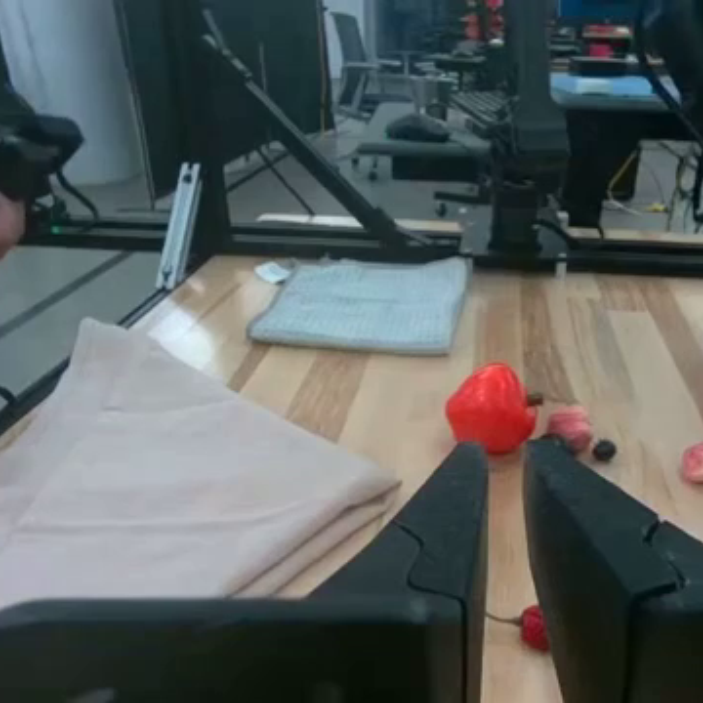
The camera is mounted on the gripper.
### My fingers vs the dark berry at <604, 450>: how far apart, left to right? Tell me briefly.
Estimate: 3.7 inches to the right.

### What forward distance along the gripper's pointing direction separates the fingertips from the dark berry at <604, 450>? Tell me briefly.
Estimated 10.7 inches.

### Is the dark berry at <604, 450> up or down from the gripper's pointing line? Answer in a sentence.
Go down.

